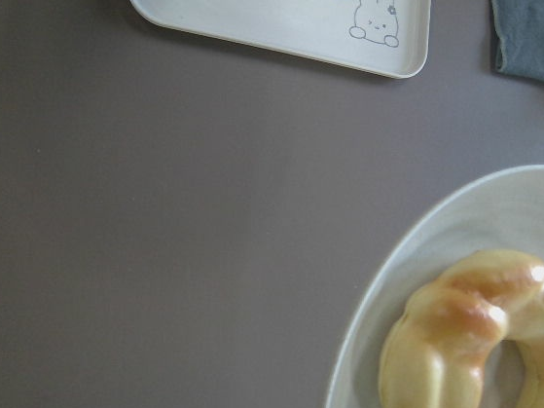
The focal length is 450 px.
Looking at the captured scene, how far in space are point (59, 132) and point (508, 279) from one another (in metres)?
0.340

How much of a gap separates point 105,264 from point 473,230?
29.5 cm

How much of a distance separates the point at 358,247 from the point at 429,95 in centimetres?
18.8

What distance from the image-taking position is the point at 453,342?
161 mm

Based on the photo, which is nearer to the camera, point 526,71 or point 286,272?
point 286,272

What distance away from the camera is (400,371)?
0.165m

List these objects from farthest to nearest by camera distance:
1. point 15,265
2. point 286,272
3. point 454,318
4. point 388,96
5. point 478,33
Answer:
point 478,33 → point 388,96 → point 286,272 → point 15,265 → point 454,318

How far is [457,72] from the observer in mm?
511

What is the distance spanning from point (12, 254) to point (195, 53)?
22.6 cm

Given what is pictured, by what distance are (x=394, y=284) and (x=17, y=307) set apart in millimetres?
308

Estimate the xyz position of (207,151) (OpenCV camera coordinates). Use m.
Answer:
(-0.058, -0.047, 0.410)

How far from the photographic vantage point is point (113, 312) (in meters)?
0.379

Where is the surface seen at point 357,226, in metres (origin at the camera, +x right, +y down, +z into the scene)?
(0.088, 0.023, 0.461)

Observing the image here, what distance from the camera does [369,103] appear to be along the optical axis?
47.0 cm

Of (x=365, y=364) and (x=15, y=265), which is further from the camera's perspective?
(x=15, y=265)

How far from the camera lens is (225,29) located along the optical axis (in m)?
0.417

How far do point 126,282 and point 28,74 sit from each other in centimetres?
18.3

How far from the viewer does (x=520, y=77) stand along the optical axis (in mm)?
545

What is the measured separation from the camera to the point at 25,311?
1.170ft

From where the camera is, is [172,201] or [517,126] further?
[517,126]

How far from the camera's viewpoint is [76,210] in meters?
0.372

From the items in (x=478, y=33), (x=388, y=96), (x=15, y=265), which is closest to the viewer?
(x=15, y=265)

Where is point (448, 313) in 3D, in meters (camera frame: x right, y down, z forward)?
(0.064, 0.040, 0.163)
